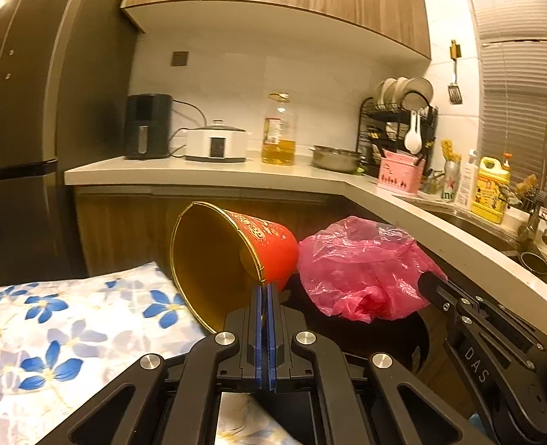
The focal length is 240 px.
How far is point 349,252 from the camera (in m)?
0.193

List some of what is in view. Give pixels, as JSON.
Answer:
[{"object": "blue-flowered cloth", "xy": [49, 329]}, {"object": "red paper cup", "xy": [227, 257]}]

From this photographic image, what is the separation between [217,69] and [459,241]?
1292 millimetres

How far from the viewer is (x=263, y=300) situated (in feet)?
0.357

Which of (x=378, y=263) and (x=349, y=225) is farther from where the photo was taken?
(x=349, y=225)

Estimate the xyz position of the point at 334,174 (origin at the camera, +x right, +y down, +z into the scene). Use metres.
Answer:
(0.262, -0.207, 1.004)

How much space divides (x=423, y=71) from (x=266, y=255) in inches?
57.84

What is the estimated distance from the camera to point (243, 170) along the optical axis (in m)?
0.774

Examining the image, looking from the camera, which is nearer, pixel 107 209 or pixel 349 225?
pixel 349 225

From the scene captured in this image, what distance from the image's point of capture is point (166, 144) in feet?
3.292

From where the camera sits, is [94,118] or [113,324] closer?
[113,324]

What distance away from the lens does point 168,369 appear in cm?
6.6

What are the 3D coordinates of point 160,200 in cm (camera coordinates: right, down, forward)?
(-36.7, -7.5, 73.0)

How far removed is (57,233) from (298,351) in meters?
0.899

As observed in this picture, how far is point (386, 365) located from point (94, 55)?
115.7cm

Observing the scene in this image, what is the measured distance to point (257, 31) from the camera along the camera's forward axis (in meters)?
1.021

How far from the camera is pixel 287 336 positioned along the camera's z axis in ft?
0.284

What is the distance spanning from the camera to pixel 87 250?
731 millimetres
